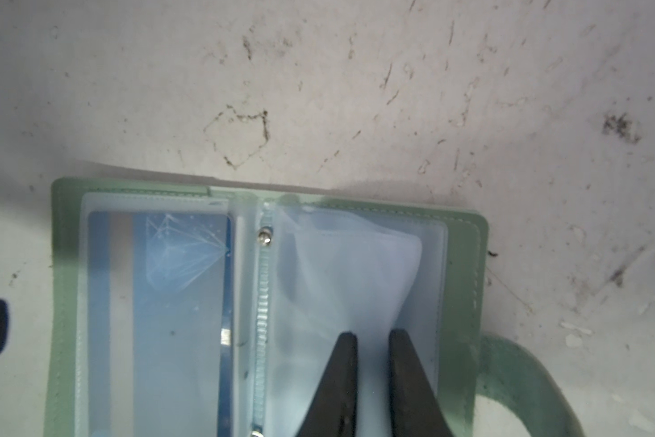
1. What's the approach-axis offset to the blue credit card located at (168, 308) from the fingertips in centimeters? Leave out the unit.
2
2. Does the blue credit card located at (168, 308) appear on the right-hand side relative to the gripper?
No
